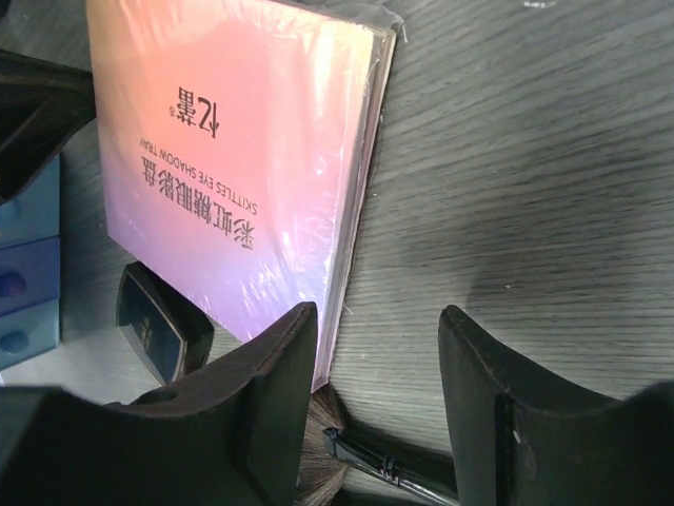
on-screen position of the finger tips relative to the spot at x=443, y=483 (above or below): Above.
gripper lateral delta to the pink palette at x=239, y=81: 5.1 cm left.
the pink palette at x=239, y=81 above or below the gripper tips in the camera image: Above.
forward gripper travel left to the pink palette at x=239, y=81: 7.8 cm.
